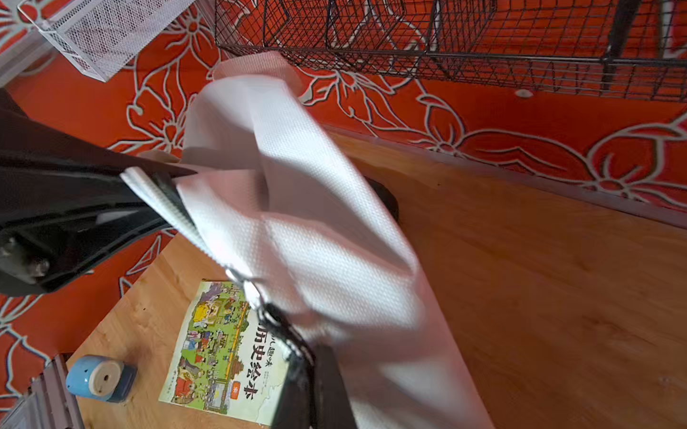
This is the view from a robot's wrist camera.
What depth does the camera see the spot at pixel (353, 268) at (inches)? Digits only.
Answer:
4.0
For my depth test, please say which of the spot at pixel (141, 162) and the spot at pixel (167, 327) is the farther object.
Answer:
spot at pixel (167, 327)
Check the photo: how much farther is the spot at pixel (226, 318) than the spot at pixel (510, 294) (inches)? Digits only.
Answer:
4.5
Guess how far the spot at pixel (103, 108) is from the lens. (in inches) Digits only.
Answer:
23.1
